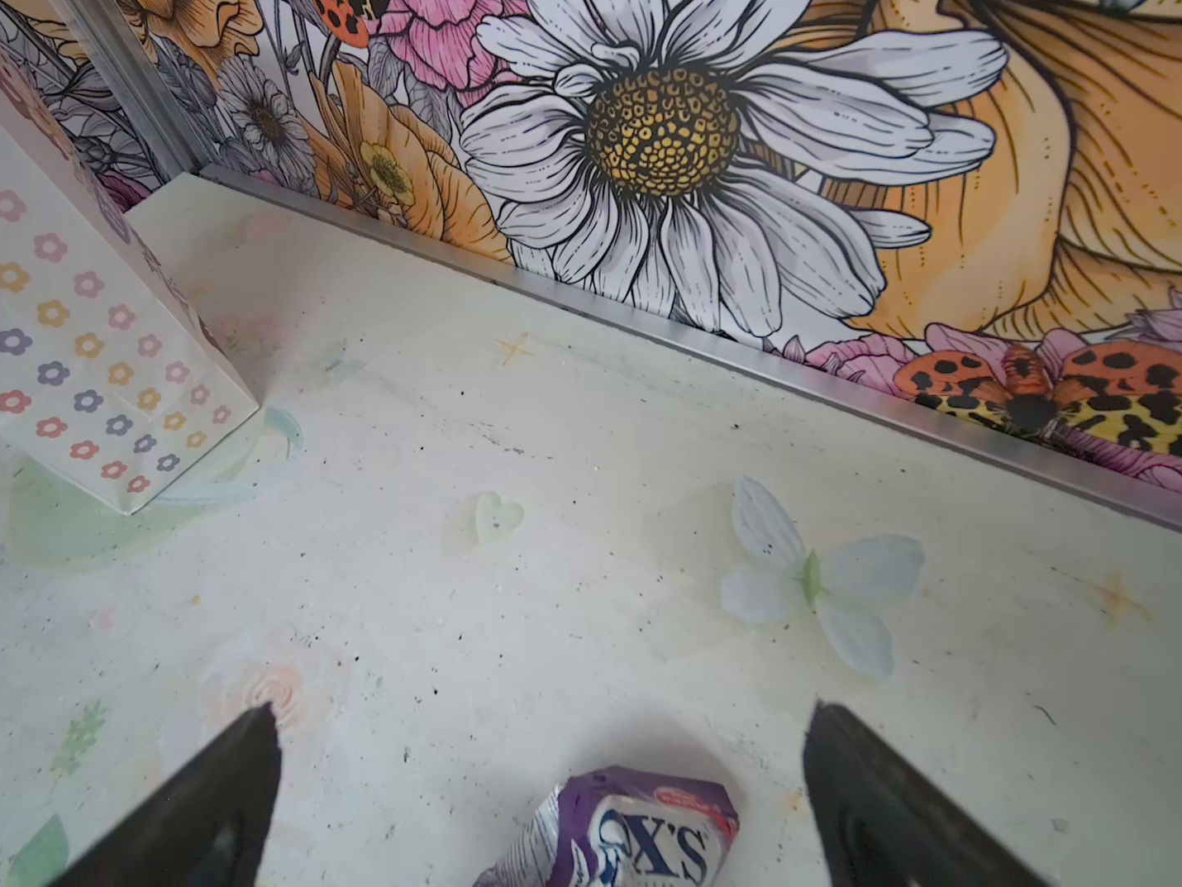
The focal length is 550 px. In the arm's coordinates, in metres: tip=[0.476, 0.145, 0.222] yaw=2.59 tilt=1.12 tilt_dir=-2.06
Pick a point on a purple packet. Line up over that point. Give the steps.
Purple packet: pixel (631, 836)
Spot straight below the gripper: (591, 812)
Offset right in the picture ≈ 0.015 m
Offset up in the picture ≈ -0.007 m
Picture right, in the arm's axes = (cos(yaw), sin(yaw)) = (cos(2.59), sin(2.59)) = (-0.852, 0.524)
Picture up, in the arm's axes = (-sin(yaw), cos(yaw)) = (-0.524, -0.852)
Move = offset right * picture right + offset up * picture up = 0.015 * (-0.852, 0.524) + (-0.007) * (-0.524, -0.852) = (-0.009, 0.014) m
Goal = tip + move = (0.476, 0.145) + (-0.009, 0.014) = (0.467, 0.159) m
Distance to move = sqrt((-0.009)^2 + 0.014^2) = 0.017 m
Lined up before the move (within 0.02 m)? 0.017 < 0.02, so yes
